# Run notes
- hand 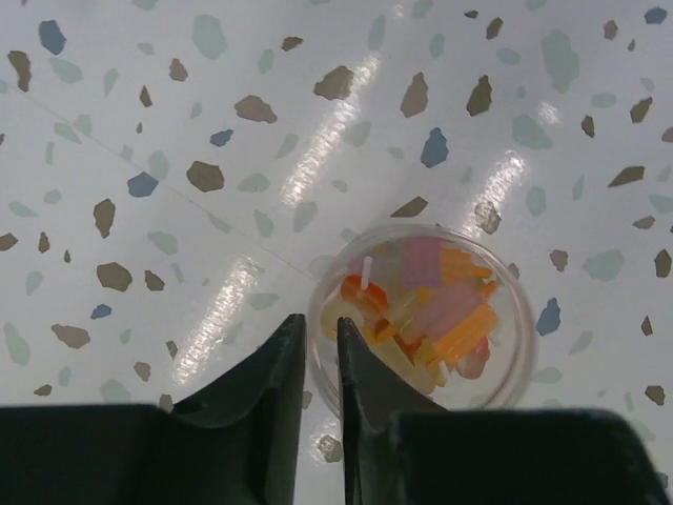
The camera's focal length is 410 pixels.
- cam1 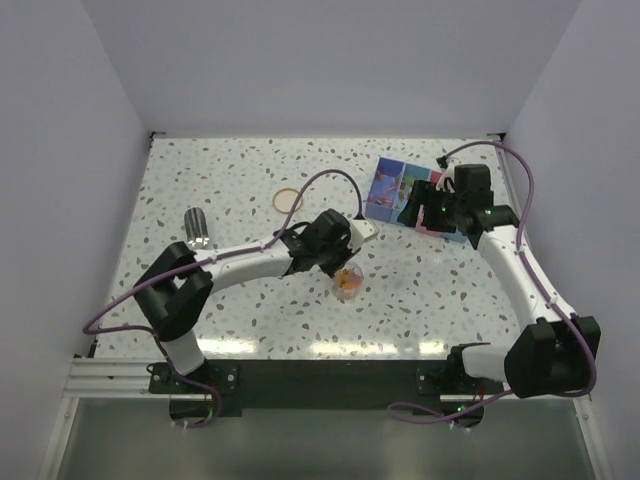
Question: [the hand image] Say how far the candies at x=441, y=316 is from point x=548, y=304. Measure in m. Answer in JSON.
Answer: {"estimate_m": 0.07}

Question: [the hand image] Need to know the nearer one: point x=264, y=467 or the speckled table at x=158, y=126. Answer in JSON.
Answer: {"estimate": "point x=264, y=467"}

